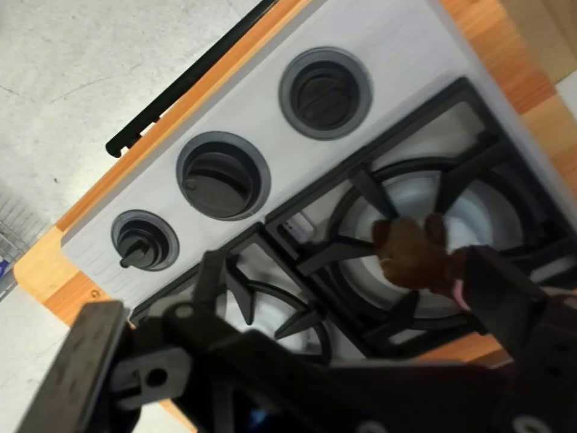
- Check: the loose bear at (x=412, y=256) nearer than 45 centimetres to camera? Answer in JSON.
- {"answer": true}
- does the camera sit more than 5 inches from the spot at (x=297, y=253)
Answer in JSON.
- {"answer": true}
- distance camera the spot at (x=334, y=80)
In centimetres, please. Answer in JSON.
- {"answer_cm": 23.1}
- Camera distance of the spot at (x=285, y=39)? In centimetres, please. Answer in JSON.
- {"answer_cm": 22.7}
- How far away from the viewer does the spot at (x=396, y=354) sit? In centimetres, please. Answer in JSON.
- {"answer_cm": 30.2}
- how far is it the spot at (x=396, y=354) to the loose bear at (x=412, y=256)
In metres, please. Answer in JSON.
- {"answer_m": 0.118}
